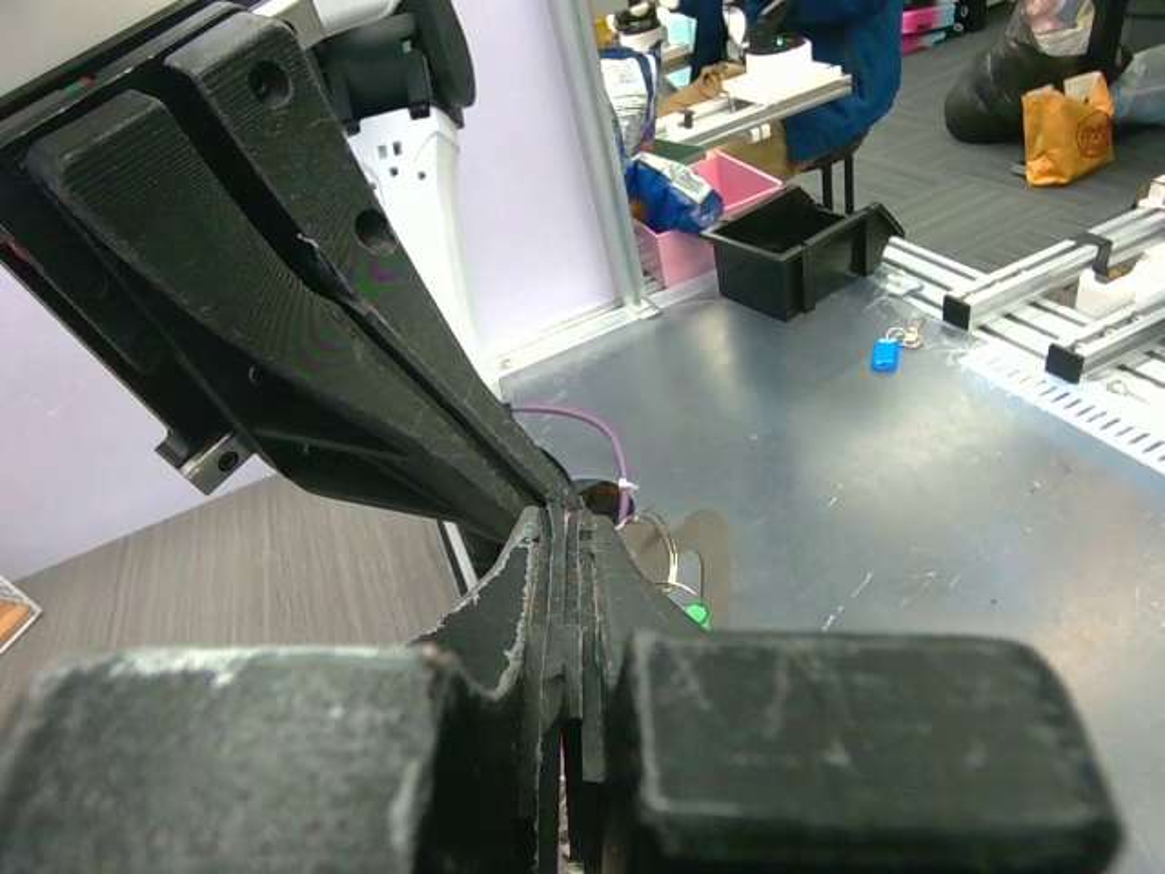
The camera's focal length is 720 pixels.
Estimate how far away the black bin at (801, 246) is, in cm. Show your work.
Real size ≈ 16.1 cm
Edge pixels: (721, 294), (857, 210)
Size in the image = √((857 − 721)² + (294 − 210)²) = 160 px
Distance = focal length × real size ÷ size in the image = 720 × 16.1 ÷ 160 = 72.5 cm
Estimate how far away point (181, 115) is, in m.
0.129
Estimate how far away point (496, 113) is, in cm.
69.7
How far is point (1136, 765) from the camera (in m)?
0.354
